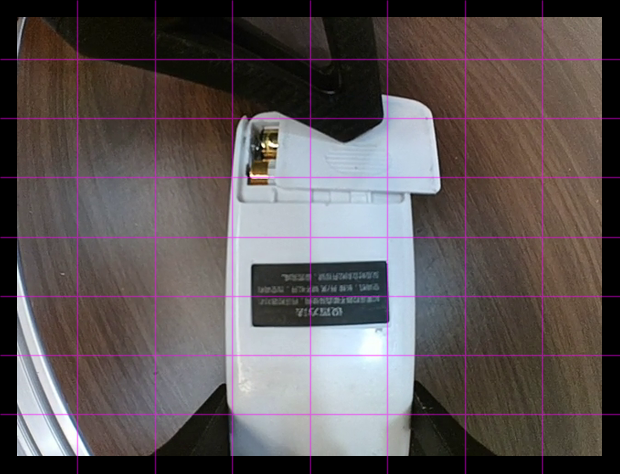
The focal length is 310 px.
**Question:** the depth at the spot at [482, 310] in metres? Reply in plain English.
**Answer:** From the lens, the spot at [482, 310] is about 0.099 metres away.

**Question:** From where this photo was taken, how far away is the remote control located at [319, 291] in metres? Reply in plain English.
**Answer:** As far as I can tell, the remote control located at [319, 291] is 0.081 metres from the camera.

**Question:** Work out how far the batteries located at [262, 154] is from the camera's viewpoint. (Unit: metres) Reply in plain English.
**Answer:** The camera is separated from the batteries located at [262, 154] by 0.092 metres.

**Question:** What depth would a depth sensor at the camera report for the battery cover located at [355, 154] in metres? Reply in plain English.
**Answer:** The battery cover located at [355, 154] lies at roughly 0.087 metres from the camera.

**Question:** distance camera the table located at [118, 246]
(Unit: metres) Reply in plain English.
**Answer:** Measured from the camera, the table located at [118, 246] is 0.102 metres away.

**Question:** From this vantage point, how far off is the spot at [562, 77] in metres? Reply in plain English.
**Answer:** The spot at [562, 77] is at a depth of 0.114 metres.

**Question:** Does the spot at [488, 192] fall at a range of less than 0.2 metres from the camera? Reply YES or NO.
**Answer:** YES

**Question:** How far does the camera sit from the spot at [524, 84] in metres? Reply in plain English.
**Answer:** The z-distance from the camera to the spot at [524, 84] is 0.112 metres.

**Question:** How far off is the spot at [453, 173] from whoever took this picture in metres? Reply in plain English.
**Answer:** Along the camera's viewing axis, the spot at [453, 173] is 0.106 metres out.

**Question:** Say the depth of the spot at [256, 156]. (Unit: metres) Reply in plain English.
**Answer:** Along the camera's viewing axis, the spot at [256, 156] is 0.091 metres out.

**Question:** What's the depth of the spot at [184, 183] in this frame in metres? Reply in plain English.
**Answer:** The camera sees the spot at [184, 183] at a depth of 0.105 metres.

